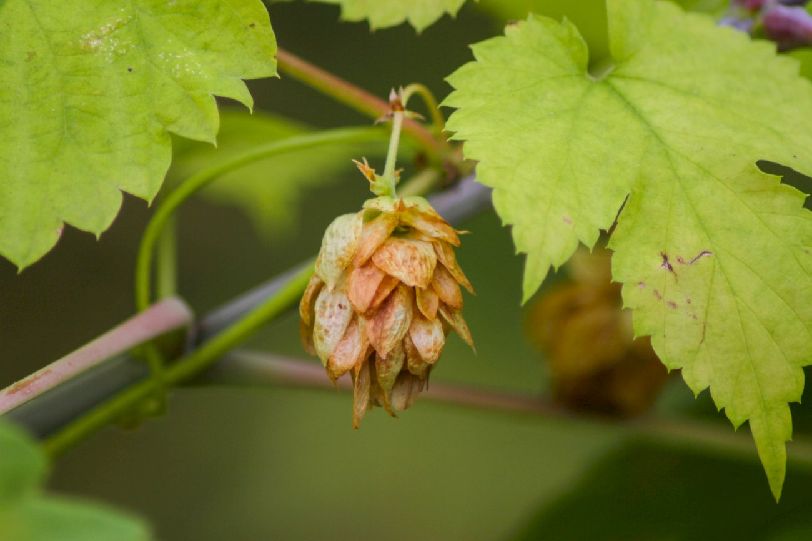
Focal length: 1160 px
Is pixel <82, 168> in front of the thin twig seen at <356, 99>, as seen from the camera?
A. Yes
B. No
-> A.
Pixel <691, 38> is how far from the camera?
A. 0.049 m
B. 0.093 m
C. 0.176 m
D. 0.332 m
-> C.
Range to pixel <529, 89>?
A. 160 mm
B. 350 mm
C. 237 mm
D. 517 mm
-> A.
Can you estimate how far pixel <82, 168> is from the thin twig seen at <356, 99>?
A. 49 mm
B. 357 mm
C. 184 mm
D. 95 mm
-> A.
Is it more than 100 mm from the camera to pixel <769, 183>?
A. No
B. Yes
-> B.
